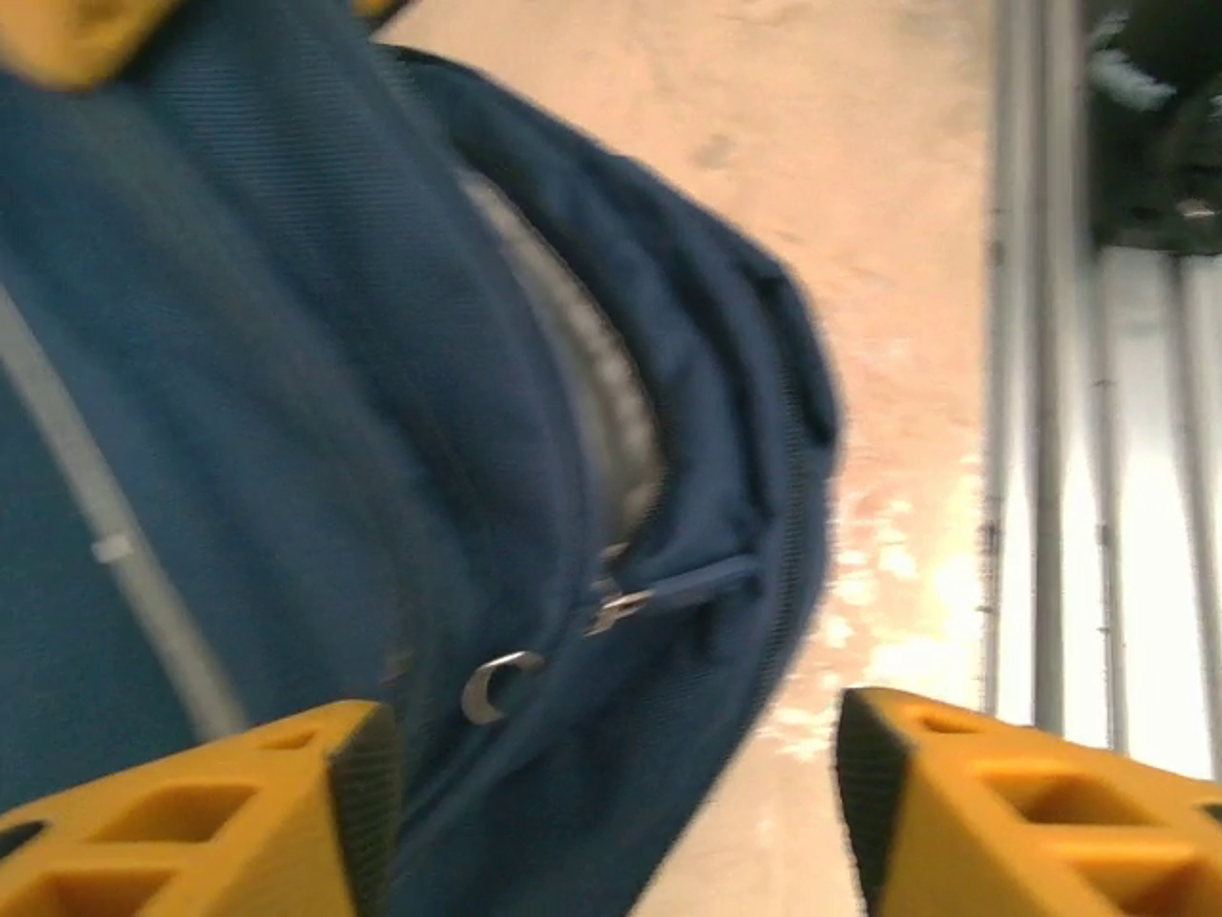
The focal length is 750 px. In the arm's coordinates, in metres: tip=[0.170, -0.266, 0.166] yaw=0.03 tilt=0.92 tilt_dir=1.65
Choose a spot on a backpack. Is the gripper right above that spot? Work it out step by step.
Backpack: pixel (401, 405)
Where the gripper would land: (649, 785)
Gap right in the image ≈ -0.045 m
Gap up in the image ≈ 0.065 m
Image right, in the arm's axes = (cos(yaw), sin(yaw)) = (cos(0.03), sin(0.03)) = (1.000, 0.030)
Image up, in the arm's axes = (-sin(yaw), cos(yaw)) = (-0.030, 1.000)
Move = gap right * image right + gap up * image up = -0.045 * (1.000, 0.030) + 0.065 * (-0.030, 1.000) = (-0.047, 0.064) m
Target = tip + move = (0.170, -0.266) + (-0.047, 0.064) = (0.123, -0.202) m
Distance to move = sqrt((-0.047)^2 + 0.064^2) = 0.079 m
Lined up (within 0.02 m)? 0.079 >= 0.02, so no
